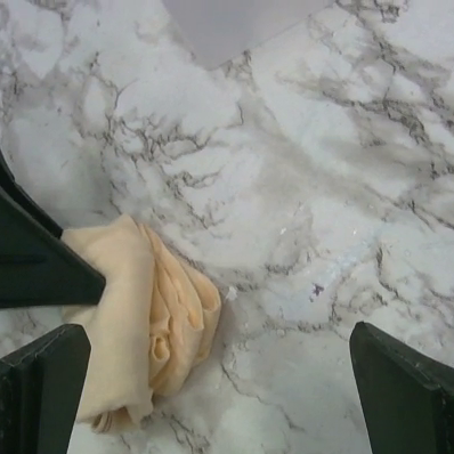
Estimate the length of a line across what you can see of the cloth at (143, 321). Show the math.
Physical size: about 10.1 cm
Endpoints: (131, 219), (153, 396)
Size in pixels = sqrt((153 - 131)^2 + (396 - 219)^2) = 178 px
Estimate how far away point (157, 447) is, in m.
0.23
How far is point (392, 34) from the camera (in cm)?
25.2
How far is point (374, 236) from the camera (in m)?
0.22
